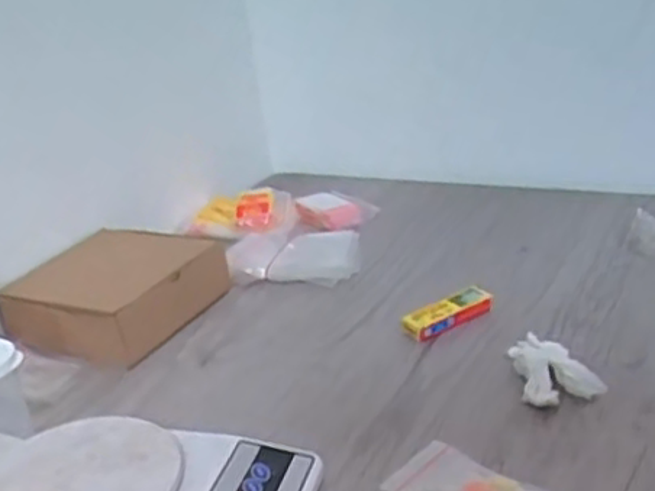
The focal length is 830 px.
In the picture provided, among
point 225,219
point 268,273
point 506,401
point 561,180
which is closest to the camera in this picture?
point 506,401

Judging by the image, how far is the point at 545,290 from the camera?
2.455ft

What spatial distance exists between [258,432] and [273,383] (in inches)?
2.69

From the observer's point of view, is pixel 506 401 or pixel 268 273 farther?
pixel 268 273

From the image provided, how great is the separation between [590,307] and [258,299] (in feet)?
1.009

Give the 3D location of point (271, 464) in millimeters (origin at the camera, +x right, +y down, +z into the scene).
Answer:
(-37, 146, 551)

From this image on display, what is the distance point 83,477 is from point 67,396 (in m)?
0.159

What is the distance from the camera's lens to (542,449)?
22.06 inches

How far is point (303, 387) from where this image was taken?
653 mm

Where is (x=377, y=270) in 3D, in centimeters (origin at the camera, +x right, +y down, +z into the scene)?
(5.0, 2.5, 83.6)

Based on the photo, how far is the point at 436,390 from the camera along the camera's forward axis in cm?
64.3

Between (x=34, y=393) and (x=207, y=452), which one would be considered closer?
(x=207, y=452)

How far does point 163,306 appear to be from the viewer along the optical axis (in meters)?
0.739

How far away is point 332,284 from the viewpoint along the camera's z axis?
32.00 inches

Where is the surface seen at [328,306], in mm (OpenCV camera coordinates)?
(1, 58, 786)

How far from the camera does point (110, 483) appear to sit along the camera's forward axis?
518 mm

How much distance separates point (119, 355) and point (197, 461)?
191 mm

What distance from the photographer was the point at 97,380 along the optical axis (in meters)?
0.697

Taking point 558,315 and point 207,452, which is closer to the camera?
point 207,452

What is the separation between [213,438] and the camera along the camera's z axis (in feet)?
1.862

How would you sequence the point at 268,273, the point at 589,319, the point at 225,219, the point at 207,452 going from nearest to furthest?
the point at 207,452
the point at 589,319
the point at 268,273
the point at 225,219

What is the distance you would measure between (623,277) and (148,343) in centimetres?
42.8

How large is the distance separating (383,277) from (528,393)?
25.4 cm
